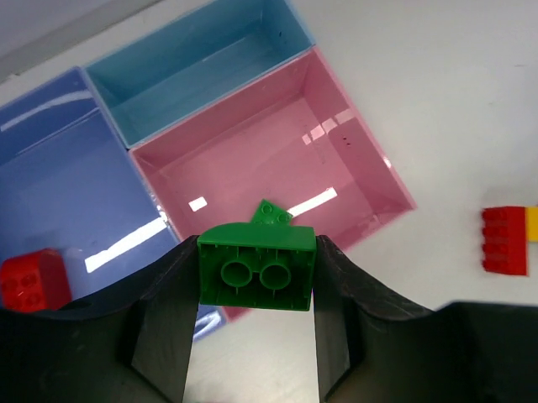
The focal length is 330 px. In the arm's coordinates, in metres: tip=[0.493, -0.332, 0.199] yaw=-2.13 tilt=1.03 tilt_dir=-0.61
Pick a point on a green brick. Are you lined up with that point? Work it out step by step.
Green brick: at (255, 264)
Going straight down, the gripper lands at: (253, 244)
Offset right in the image ≈ -0.001 m
Offset up in the image ≈ -0.009 m
Image right, in the arm's axes = (cos(yaw), sin(yaw)) = (cos(-2.13), sin(-2.13)) = (-0.531, -0.848)
Image up, in the arm's axes = (-sin(yaw), cos(yaw)) = (0.848, -0.531)
Move = offset right × image right + offset up × image up = -0.001 × (-0.531, -0.848) + (-0.009) × (0.848, -0.531) = (-0.007, 0.006) m
New position = tip + move = (0.493, -0.332) + (-0.007, 0.006) = (0.486, -0.326) m
Length of the move = √((-0.007)² + 0.006²) = 0.009 m
Lined up (within 0.02 m)? 0.009 < 0.02, so yes
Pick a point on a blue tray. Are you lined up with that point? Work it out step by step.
Blue tray: at (76, 199)
Going straight down, the gripper lands at: (253, 244)
Offset right in the image ≈ -0.158 m
Offset up in the image ≈ 0.044 m
Image right, in the arm's axes = (cos(yaw), sin(yaw)) = (cos(-2.13), sin(-2.13)) = (-0.531, -0.848)
Image up, in the arm's axes = (-sin(yaw), cos(yaw)) = (0.848, -0.531)
Move = offset right × image right + offset up × image up = -0.158 × (-0.531, -0.848) + 0.044 × (0.848, -0.531) = (0.121, 0.111) m
New position = tip + move = (0.493, -0.332) + (0.121, 0.111) = (0.614, -0.221) m
Length of the move = √(0.121² + 0.111²) = 0.164 m
Lined up (within 0.02 m)? 0.164 ≥ 0.02, so no
